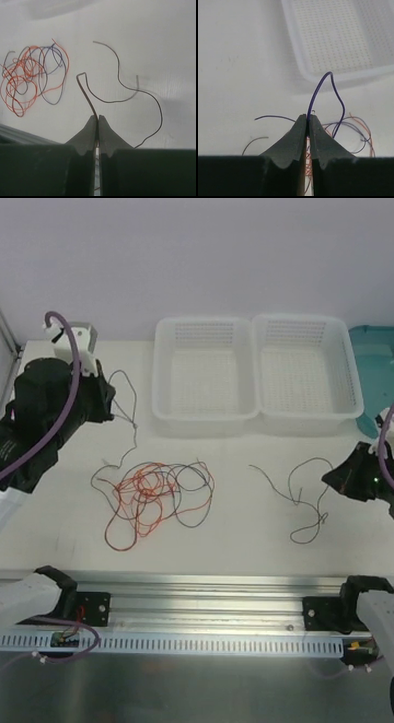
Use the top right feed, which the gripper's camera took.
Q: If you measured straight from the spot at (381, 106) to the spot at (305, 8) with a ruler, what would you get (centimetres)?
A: approximately 34.8 cm
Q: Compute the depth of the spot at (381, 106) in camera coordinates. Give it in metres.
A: approximately 0.517 m
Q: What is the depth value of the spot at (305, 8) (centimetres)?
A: approximately 59.0 cm
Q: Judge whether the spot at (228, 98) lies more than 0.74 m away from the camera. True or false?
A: false
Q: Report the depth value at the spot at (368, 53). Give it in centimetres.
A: approximately 55.7 cm
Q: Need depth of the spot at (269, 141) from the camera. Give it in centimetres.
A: approximately 47.5 cm
